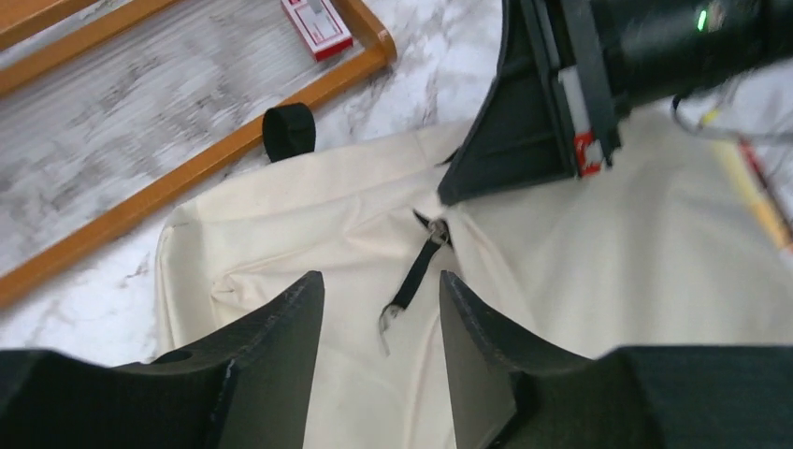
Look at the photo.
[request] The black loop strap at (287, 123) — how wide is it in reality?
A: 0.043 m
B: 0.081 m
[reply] A
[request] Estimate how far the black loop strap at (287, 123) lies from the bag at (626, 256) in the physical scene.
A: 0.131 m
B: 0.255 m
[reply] B
